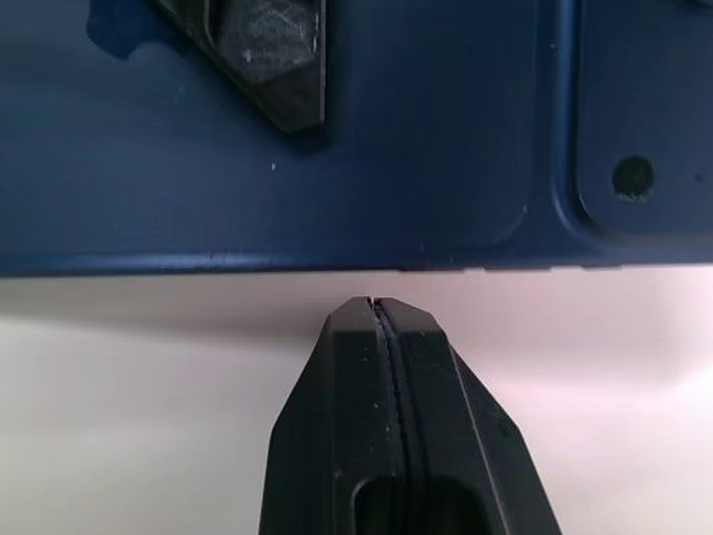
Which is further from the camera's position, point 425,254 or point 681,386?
point 681,386

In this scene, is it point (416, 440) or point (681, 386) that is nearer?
point (416, 440)

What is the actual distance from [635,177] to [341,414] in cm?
4.7

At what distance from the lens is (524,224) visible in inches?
2.80

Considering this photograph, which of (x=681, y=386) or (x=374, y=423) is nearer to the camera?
(x=374, y=423)

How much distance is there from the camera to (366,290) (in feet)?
0.279

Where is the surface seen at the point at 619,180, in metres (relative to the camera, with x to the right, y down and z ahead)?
(0.033, -0.011, 0.068)

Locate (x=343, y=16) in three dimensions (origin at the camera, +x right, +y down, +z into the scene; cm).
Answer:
(-0.2, -3.3, 7.0)

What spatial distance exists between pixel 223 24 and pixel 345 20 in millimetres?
16

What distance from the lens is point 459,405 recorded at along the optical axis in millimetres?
65

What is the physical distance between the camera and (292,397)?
0.222 ft

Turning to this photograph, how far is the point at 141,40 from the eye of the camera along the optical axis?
6.9cm

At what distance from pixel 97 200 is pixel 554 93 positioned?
0.063m

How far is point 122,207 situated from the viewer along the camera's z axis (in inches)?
2.80

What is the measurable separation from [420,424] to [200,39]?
55 millimetres

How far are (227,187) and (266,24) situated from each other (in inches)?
0.84

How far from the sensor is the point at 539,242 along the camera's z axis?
71mm

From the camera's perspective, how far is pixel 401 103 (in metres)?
0.072

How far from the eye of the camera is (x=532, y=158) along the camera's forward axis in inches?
2.79

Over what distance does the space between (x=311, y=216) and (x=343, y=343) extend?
0.059ft

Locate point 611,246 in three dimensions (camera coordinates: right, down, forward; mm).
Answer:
(33, -3, 70)
